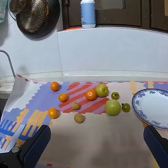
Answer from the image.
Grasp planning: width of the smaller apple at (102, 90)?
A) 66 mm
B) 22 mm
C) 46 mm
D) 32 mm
C

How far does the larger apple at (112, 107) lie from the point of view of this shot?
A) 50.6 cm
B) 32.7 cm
B

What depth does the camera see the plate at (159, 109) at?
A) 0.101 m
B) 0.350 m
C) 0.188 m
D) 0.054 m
B

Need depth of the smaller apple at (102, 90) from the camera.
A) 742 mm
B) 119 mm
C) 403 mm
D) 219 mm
C

